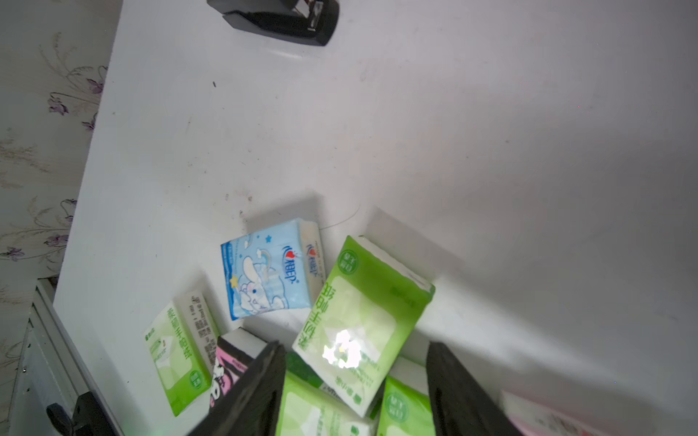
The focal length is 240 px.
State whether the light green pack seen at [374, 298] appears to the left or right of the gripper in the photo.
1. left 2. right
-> 2
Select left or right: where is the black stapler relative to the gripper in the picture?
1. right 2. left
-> 2
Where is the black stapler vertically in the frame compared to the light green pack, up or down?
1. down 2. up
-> 2
